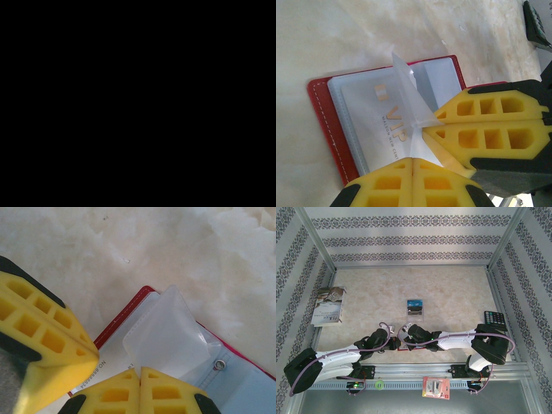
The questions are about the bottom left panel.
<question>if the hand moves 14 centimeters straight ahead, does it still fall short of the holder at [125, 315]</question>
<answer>No.</answer>
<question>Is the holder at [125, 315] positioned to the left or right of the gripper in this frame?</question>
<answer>Left.</answer>
